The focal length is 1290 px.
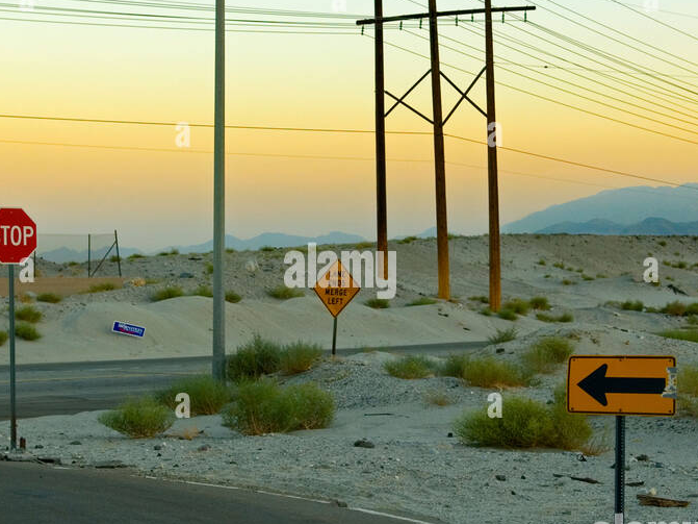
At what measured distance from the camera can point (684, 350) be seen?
3512 cm

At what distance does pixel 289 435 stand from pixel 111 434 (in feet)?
10.3

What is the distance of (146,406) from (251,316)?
109 feet

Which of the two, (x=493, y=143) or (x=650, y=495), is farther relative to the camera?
(x=493, y=143)

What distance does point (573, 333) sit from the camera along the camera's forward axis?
33647mm

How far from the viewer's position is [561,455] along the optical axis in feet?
59.9

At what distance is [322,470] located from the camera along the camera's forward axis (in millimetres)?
16798

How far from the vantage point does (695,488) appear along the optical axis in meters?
15.4

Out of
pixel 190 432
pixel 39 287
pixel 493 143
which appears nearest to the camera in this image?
pixel 190 432

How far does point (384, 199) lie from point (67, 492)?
37281mm

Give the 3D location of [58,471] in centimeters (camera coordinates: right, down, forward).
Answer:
(-380, 274, 1673)

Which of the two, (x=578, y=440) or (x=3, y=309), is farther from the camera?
(x=3, y=309)

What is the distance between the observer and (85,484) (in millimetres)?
15288

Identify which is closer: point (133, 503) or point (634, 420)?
point (133, 503)

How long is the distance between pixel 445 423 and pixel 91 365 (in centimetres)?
2133

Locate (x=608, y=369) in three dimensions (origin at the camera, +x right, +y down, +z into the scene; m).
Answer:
(2.30, 0.95, 11.40)

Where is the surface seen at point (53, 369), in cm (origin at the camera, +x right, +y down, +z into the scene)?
(-896, 325, 3886)

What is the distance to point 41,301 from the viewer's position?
189ft

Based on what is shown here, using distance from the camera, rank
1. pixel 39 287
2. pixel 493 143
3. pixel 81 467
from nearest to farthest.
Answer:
pixel 81 467, pixel 493 143, pixel 39 287

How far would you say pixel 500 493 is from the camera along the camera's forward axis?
595 inches

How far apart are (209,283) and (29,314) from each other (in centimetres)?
2657

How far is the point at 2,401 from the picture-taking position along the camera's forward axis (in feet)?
93.1

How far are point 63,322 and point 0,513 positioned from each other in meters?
39.0
